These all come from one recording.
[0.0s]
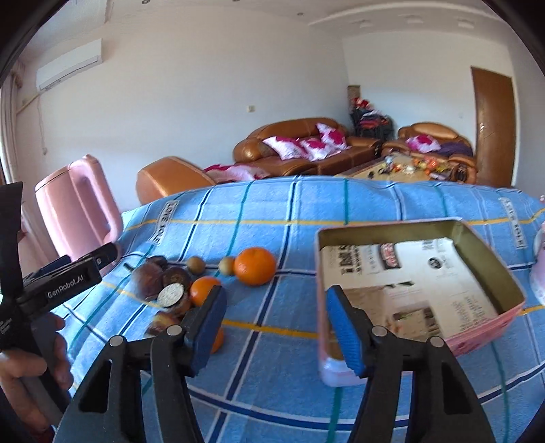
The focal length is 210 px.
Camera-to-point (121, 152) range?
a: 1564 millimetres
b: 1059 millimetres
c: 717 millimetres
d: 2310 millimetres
a
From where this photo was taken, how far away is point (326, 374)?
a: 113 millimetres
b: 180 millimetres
a
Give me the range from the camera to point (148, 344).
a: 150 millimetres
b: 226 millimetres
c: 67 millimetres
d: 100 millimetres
c
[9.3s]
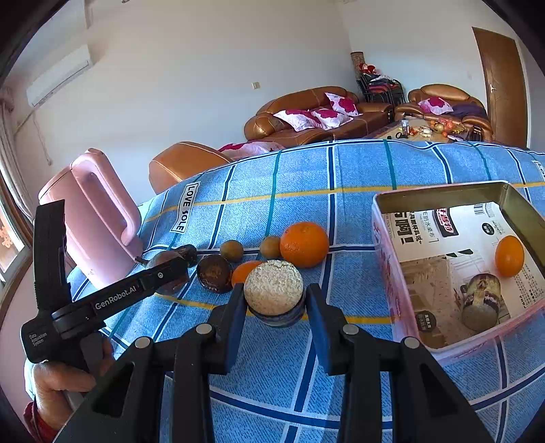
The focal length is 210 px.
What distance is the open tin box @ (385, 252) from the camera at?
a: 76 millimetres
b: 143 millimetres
b
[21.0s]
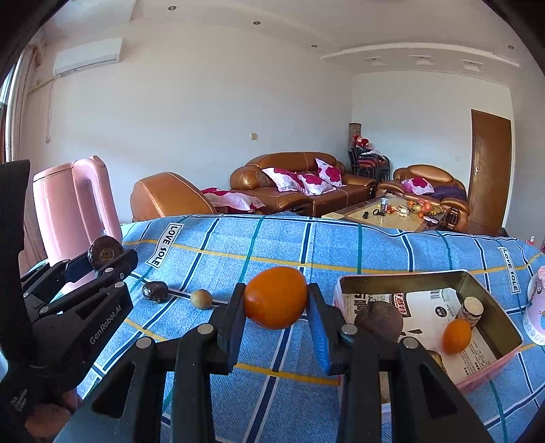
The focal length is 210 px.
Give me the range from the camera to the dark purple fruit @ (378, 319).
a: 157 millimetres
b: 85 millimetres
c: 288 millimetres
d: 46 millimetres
a
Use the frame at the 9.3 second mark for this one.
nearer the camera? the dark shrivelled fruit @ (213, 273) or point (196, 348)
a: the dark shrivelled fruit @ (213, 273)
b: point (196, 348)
b
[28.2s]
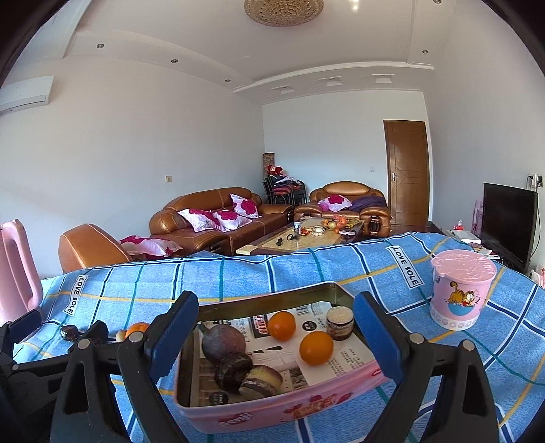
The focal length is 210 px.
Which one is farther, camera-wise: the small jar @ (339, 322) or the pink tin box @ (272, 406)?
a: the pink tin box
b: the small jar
b
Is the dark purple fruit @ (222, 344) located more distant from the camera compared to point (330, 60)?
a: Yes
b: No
b
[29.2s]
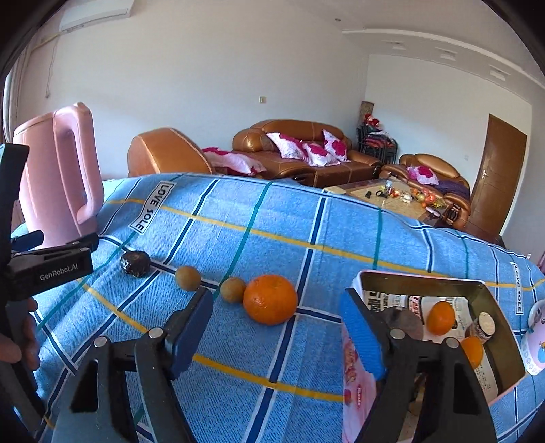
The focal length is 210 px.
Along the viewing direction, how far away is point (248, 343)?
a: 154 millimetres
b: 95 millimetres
a
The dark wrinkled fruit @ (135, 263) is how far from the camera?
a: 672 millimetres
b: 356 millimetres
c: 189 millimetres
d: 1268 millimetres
c
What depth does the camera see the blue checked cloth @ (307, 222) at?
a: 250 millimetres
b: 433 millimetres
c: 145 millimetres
a
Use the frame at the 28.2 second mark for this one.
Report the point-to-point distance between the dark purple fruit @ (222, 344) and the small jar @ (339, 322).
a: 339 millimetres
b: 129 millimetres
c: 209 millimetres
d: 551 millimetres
b
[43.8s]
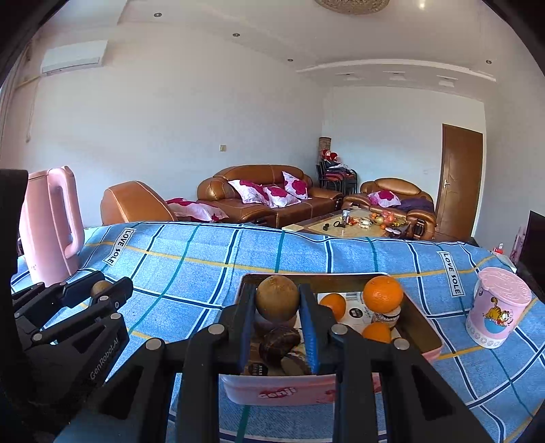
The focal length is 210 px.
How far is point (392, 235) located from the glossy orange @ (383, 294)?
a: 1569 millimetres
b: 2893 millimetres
a
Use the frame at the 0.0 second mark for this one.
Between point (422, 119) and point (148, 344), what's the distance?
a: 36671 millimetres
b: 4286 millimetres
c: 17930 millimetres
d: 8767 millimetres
b
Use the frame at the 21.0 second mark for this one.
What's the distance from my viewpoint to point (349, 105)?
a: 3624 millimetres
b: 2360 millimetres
a
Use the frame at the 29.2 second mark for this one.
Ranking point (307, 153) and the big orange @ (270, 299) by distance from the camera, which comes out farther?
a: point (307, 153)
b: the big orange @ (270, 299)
a
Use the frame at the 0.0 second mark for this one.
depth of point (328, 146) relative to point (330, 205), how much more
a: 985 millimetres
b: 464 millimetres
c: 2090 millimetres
c
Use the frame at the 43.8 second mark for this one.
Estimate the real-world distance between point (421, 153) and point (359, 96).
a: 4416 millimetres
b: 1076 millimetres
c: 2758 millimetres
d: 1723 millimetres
d
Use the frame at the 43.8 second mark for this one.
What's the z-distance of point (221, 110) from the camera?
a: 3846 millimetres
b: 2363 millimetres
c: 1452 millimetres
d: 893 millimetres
b
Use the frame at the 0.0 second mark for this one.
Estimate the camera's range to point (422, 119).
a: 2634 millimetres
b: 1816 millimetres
a
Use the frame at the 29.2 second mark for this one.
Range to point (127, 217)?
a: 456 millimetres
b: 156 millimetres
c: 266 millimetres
c
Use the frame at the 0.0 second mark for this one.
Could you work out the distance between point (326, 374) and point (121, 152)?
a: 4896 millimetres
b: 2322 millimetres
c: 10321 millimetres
b
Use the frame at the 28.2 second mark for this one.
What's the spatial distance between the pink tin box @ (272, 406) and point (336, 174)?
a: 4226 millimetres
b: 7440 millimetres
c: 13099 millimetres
a
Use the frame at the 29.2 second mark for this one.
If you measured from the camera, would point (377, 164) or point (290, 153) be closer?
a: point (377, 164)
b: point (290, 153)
b
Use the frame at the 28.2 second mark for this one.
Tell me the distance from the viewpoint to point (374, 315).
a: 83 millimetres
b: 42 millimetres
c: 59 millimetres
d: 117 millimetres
a
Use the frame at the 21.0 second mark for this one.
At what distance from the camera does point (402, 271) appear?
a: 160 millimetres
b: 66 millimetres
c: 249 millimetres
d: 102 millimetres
c
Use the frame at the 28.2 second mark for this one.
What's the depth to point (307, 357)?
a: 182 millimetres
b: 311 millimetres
a
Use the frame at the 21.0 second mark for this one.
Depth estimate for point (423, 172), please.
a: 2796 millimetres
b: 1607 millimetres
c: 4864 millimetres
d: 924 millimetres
a
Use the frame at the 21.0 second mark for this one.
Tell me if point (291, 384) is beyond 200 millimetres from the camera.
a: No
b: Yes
a
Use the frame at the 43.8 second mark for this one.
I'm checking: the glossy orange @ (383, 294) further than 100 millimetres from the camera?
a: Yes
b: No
a
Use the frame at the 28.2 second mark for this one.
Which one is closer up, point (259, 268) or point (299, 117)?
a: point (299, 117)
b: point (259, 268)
b
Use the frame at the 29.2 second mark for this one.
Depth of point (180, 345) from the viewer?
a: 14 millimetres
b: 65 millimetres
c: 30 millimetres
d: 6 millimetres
b
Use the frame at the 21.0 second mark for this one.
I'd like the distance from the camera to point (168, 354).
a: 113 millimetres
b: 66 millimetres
b
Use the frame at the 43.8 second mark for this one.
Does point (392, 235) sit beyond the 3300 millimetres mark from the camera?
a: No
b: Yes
a
